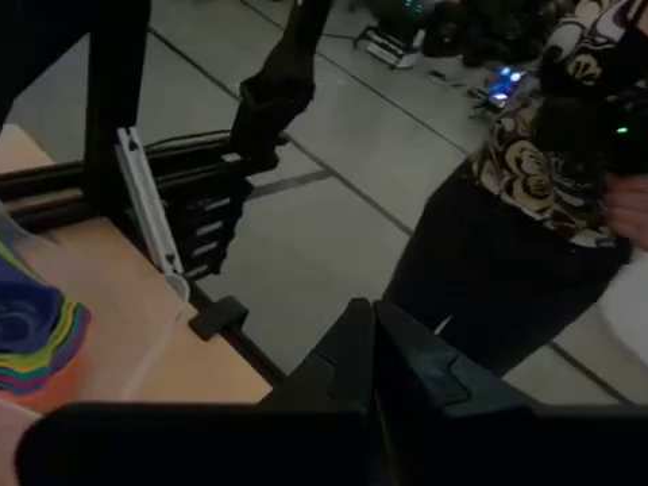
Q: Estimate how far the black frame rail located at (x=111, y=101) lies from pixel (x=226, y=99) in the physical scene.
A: approx. 2.57 metres
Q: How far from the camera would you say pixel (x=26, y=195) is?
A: approx. 0.45 metres
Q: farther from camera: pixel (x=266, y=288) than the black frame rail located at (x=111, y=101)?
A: yes
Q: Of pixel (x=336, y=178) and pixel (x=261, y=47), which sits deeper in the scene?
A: pixel (x=261, y=47)
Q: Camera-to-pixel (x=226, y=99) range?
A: approx. 2.81 metres
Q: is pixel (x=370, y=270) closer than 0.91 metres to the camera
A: no
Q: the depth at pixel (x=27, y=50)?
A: approx. 0.33 metres
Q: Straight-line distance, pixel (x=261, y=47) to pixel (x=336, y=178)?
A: approx. 1.86 metres
